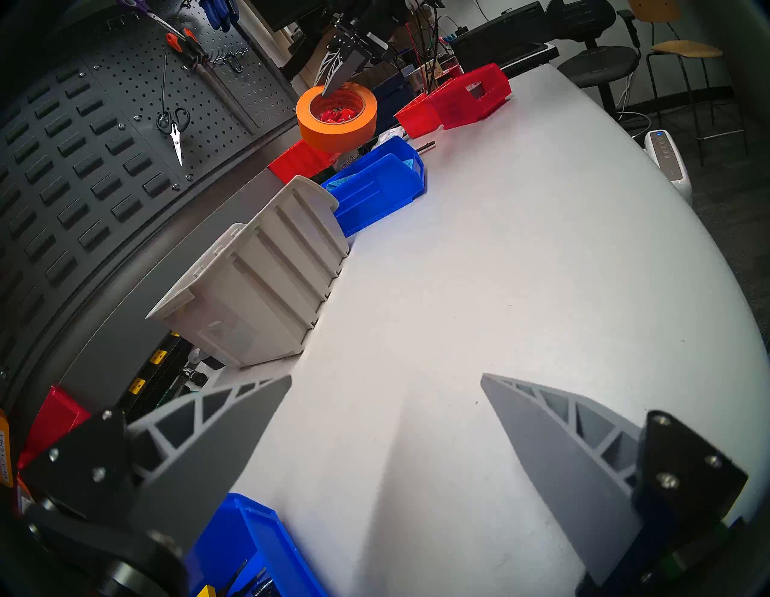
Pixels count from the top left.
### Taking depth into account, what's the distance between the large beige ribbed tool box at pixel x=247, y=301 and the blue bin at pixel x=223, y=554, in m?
about 0.195 m

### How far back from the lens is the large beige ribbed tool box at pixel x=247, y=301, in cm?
about 26.2 cm

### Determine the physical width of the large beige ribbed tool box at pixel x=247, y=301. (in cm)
about 23.5 cm

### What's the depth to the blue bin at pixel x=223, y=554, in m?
about 0.147 m

